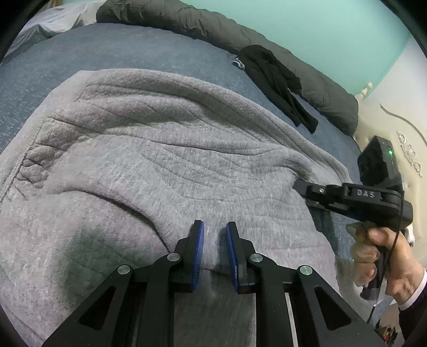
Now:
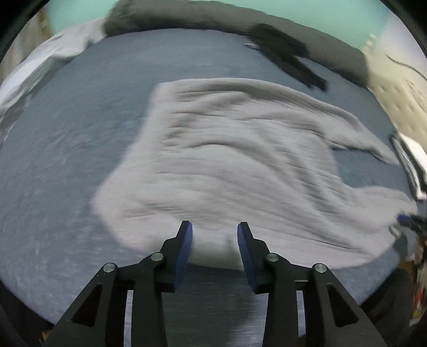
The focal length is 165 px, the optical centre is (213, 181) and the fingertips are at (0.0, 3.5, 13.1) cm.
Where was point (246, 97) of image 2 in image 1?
[195, 111]
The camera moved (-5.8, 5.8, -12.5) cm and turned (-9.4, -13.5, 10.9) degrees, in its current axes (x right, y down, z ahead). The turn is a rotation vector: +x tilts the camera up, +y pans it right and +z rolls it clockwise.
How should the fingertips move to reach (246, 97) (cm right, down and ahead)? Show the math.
Same point in image 1: (195, 111)
Lens distortion: too large to triangulate
Estimated depth ≈ 29.2 cm
Right of the camera ≈ 6.4 cm
Down from the camera ≈ -16.6 cm
From the fingertips = (right, down, depth) − fingertips = (6.4, -16.6, 29.2) − (0.0, 3.5, 13.1) = (6.4, -20.1, 16.1) cm
Is that point where the fingertips would close? no
